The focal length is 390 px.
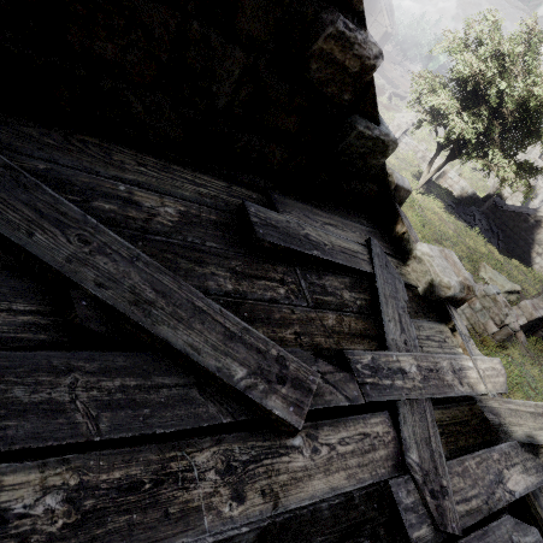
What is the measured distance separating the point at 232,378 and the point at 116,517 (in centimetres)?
69

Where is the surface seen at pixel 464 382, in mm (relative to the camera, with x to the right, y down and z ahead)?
(1645, 949, 3140)

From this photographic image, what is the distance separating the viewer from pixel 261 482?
163cm

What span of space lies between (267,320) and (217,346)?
0.60 metres

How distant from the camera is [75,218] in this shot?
6.31 feet

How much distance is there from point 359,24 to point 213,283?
1.97m

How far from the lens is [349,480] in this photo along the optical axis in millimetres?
1884

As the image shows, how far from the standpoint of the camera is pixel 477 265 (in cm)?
2067

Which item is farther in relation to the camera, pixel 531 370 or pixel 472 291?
pixel 531 370

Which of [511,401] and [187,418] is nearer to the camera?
[187,418]

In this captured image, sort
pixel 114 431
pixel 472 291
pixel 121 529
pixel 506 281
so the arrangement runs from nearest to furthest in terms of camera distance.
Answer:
pixel 121 529 → pixel 114 431 → pixel 472 291 → pixel 506 281

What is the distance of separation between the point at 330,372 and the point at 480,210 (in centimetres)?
3253

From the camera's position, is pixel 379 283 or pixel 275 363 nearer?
pixel 275 363

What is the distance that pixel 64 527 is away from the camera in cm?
118

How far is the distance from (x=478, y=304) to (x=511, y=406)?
10471mm

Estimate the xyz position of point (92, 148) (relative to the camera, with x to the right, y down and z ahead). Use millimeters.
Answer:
(-1089, -733, 2493)

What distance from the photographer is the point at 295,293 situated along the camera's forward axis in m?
2.71

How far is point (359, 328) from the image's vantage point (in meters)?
2.88

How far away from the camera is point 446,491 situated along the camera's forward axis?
7.09ft

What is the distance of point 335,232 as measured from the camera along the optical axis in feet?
11.6

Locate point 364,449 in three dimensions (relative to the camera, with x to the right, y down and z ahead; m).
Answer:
(0.53, 1.02, 2.07)

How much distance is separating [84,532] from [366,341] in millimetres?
2118

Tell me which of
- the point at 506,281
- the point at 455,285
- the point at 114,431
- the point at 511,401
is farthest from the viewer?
the point at 506,281
